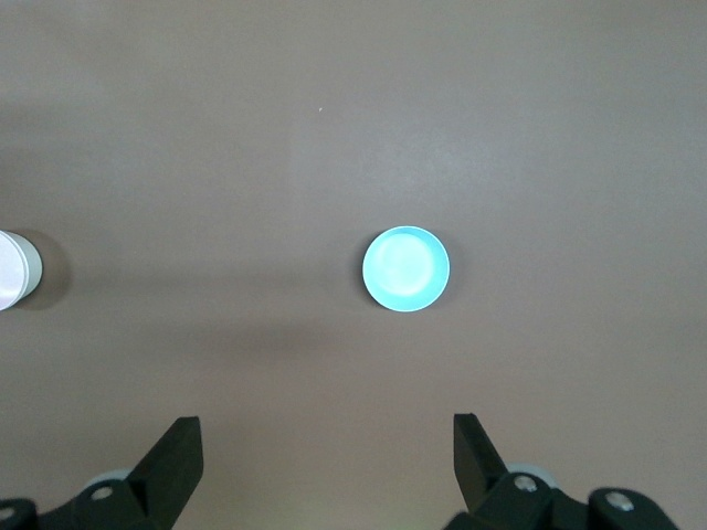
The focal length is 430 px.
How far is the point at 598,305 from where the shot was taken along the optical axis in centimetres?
64.9

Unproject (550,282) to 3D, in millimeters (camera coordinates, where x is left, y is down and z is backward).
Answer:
(-294, 23, -644)

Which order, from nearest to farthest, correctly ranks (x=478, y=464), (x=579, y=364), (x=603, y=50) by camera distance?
(x=478, y=464) < (x=603, y=50) < (x=579, y=364)

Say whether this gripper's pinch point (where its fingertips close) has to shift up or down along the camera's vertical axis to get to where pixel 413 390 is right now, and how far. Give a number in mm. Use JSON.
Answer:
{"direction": "down", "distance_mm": 133}

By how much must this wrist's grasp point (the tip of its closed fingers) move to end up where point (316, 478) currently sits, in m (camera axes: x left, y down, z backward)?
(0.053, 0.281, -0.520)

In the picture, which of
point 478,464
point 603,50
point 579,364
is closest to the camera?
point 478,464

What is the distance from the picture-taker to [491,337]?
25.78 inches

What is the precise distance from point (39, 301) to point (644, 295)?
91.8 cm

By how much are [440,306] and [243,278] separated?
0.977 feet

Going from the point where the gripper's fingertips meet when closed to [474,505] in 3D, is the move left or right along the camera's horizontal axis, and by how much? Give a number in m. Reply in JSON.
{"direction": "right", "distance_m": 0.036}

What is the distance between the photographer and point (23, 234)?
2.043 ft

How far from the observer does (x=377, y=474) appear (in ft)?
2.245

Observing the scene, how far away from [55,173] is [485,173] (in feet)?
2.041

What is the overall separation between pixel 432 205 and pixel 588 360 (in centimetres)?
34.5

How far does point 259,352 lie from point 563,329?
469 mm

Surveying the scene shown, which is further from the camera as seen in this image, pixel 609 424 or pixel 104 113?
pixel 609 424

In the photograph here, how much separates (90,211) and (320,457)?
51.3 centimetres

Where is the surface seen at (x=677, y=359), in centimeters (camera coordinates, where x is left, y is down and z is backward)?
(-50.3, 14.5, -66.2)

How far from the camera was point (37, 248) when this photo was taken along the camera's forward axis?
24.62 inches

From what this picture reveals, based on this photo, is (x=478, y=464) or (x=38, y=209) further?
(x=38, y=209)

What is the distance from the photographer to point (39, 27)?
0.584 m

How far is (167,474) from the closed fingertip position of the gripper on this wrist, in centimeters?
6.0

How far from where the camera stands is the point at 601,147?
617 millimetres

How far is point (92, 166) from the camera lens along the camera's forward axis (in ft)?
2.006

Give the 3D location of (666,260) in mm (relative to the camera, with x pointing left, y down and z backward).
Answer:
(-469, -10, -640)

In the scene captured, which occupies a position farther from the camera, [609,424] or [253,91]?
[609,424]

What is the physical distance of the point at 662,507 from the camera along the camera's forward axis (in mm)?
698
